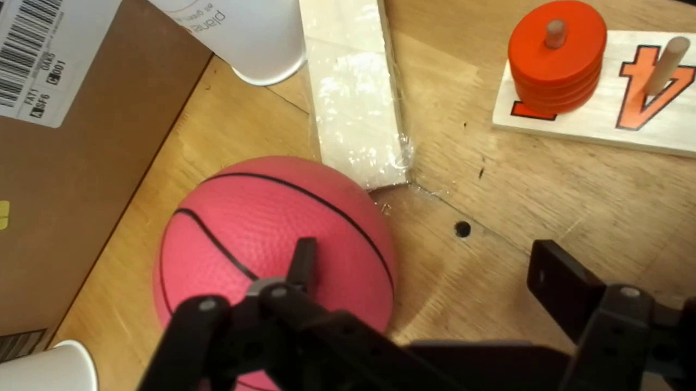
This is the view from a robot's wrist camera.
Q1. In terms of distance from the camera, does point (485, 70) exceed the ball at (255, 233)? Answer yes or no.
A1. yes

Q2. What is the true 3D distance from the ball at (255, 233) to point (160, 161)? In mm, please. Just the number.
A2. 232

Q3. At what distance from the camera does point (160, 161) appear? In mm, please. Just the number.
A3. 344

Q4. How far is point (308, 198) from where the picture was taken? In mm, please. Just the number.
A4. 167

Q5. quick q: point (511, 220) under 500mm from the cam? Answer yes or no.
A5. yes

